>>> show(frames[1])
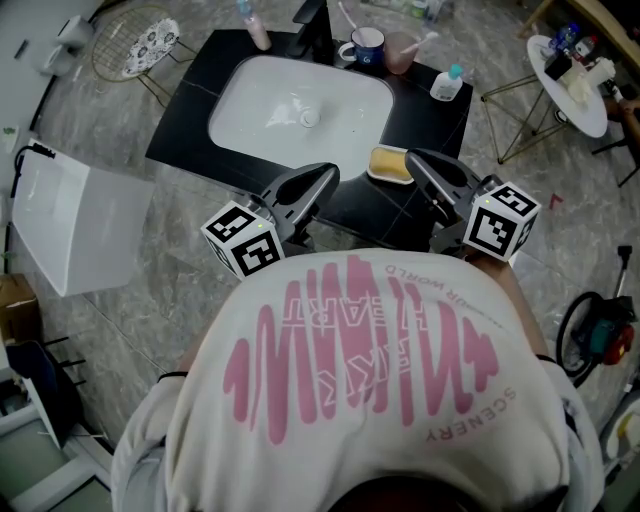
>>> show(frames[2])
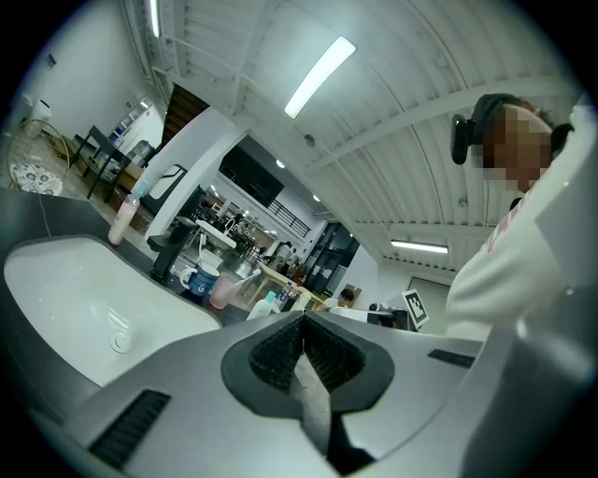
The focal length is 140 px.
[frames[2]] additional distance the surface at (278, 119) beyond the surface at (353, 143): 1.3 ft
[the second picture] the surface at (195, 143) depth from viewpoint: 6.5 ft
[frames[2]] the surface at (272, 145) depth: 7.6 ft
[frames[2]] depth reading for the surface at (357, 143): 4.9 ft
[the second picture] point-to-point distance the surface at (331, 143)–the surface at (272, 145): 3.7 ft
